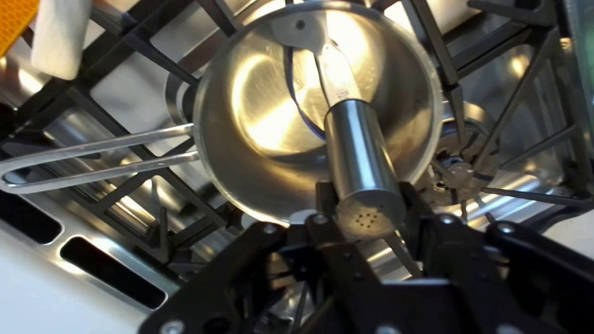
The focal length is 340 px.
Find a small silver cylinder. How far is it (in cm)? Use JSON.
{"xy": [370, 209], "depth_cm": 15.4}
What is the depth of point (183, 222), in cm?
44.7
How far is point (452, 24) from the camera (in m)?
0.351
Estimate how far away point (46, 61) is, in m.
0.169
